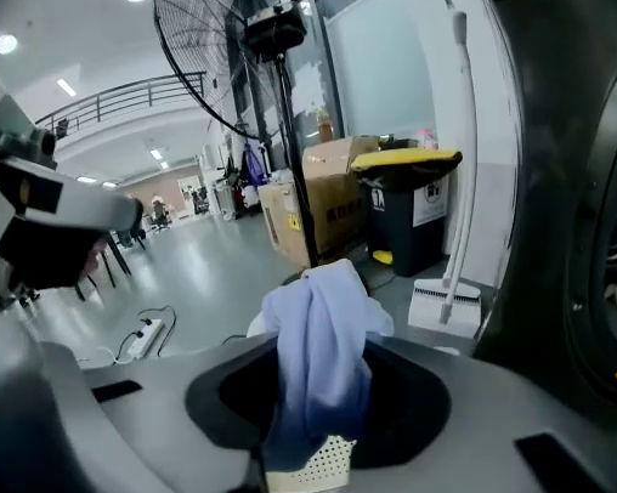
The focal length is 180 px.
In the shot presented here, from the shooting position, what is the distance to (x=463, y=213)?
394 millimetres

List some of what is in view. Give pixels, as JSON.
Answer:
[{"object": "garment", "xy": [317, 351]}]

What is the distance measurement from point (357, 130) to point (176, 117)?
180.19 inches

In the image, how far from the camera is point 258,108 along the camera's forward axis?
251.6 cm

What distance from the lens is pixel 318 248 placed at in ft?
3.205

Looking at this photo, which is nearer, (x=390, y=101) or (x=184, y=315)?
(x=184, y=315)

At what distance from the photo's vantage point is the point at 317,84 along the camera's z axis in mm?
1457

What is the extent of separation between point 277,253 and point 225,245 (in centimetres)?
73.6

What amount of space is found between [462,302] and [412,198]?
0.414m

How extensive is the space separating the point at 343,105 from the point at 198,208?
15.759 ft

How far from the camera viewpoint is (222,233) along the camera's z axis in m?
2.254

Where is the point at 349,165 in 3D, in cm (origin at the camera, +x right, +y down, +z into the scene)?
(22.9, -46.4, 98.5)

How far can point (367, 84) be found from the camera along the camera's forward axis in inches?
44.43

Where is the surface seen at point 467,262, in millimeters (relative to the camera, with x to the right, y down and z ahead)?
(677, 73, 630)

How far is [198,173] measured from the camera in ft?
16.337

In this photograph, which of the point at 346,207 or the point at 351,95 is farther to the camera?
the point at 351,95

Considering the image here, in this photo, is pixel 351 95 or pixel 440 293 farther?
pixel 351 95

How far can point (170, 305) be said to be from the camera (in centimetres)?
91.8
